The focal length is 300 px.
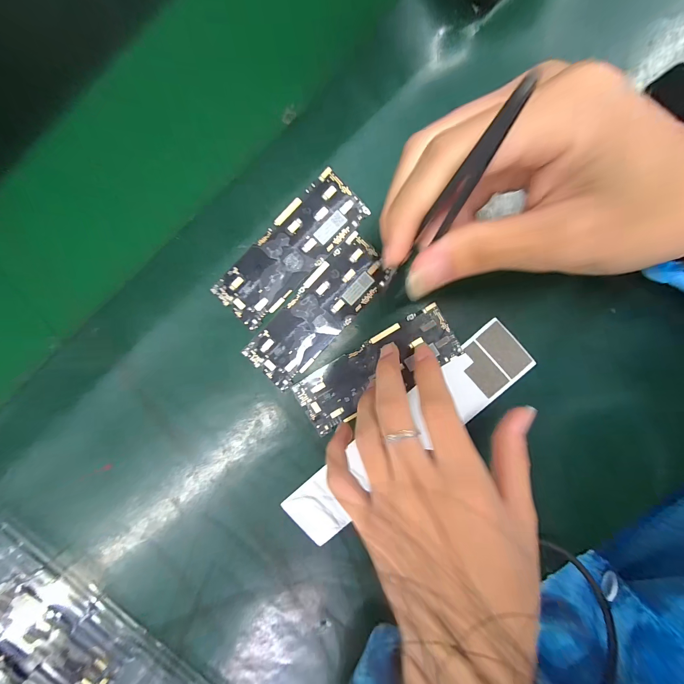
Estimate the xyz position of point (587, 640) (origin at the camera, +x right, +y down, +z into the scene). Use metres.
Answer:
(0.184, 0.224, 0.227)

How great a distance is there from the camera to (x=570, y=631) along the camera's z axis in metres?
0.23

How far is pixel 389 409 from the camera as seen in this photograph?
0.19 metres

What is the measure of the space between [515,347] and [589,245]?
11.7 centimetres

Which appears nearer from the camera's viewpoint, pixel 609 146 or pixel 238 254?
pixel 609 146

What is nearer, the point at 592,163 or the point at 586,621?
the point at 592,163

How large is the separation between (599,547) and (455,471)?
189 mm

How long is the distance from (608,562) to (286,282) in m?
0.33

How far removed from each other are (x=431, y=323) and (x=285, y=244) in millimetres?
123

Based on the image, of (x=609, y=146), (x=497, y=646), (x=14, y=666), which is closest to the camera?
(x=609, y=146)

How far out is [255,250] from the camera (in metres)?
0.23

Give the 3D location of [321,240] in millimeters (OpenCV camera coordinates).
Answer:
(-15, -75, 223)

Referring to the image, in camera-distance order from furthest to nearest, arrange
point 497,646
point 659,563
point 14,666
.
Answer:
point 14,666, point 659,563, point 497,646

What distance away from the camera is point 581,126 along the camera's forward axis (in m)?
0.10

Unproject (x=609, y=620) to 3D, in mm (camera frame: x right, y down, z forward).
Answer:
(187, 195, 212)

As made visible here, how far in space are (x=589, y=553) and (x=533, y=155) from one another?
0.988ft

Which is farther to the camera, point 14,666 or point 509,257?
point 14,666

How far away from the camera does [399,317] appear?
226mm

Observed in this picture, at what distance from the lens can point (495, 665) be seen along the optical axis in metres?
0.15

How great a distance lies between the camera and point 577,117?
97 mm

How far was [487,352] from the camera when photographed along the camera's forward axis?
22.5 cm

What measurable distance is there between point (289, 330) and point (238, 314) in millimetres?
40

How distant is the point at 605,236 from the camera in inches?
4.59
